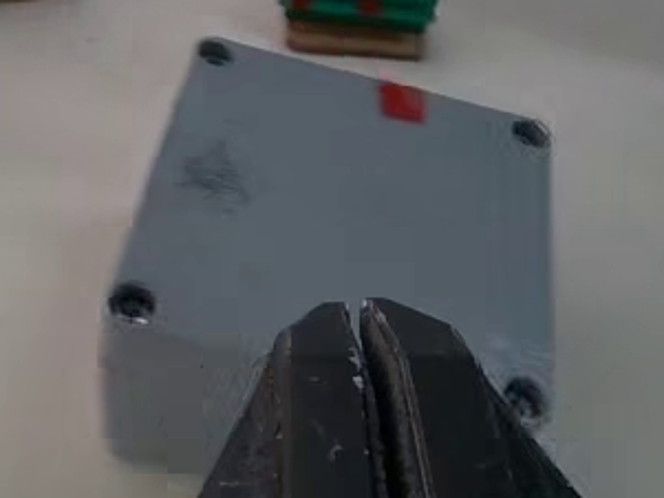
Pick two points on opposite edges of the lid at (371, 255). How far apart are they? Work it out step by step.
True size ~ 7.8 cm
Opposite edges: (120, 255), (550, 255)
Size in the image = 550 - 120 = 430 px
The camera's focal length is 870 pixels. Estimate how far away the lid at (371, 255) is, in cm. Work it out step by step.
Depth = focal length * true size / size in the image = 870 * 7.8 / 430 = 15.8 cm
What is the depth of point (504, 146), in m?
0.176
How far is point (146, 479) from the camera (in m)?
0.181
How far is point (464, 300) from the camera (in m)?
0.152
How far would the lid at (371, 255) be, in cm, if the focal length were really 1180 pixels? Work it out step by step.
Depth = focal length * true size / size in the image = 1180 * 7.8 / 430 = 21.4 cm
